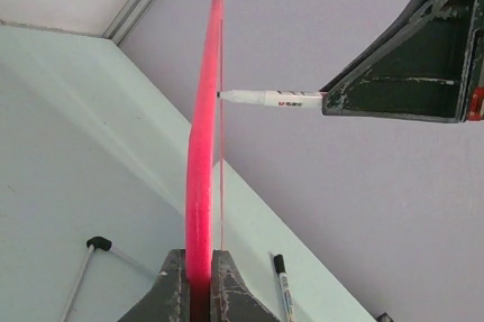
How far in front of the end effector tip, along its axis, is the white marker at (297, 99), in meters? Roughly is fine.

0.17m

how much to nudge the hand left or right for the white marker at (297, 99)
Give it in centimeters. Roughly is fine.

6cm right

